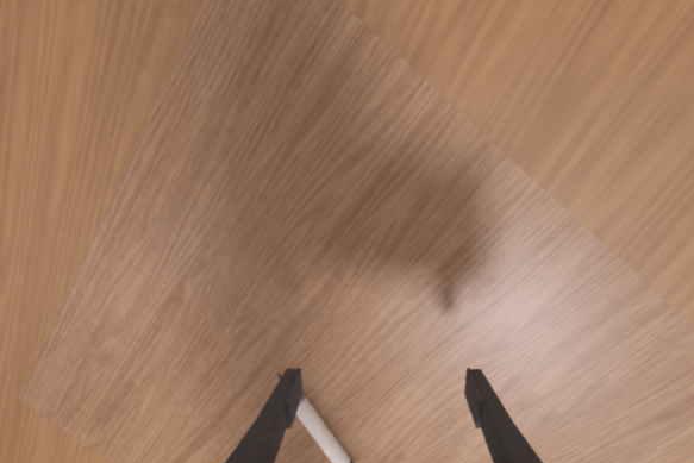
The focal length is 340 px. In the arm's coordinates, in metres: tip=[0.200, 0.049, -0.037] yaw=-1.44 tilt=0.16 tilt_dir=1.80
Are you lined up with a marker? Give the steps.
Marker: pixel (325, 438)
Spot straight below the gripper: (395, 329)
Offset right in the picture ≈ -0.047 m
Offset up in the picture ≈ -0.085 m
Picture right, in the arm's axes = (cos(yaw), sin(yaw)) = (cos(-1.44), sin(-1.44)) = (0.130, -0.991)
Picture up, in the arm's axes = (-sin(yaw), cos(yaw)) = (0.991, 0.130)
Move = offset right · picture right + offset up · picture up = -0.047 · (0.130, -0.991) + (-0.085) · (0.991, 0.130) = (-0.090, 0.036) m
Goal = tip + move = (0.200, 0.049) + (-0.090, 0.036) = (0.110, 0.085) m
Length of the move = √((-0.090)² + 0.036²) = 0.097 m
Lined up (within 0.02 m)? 0.097 ≥ 0.02, so no
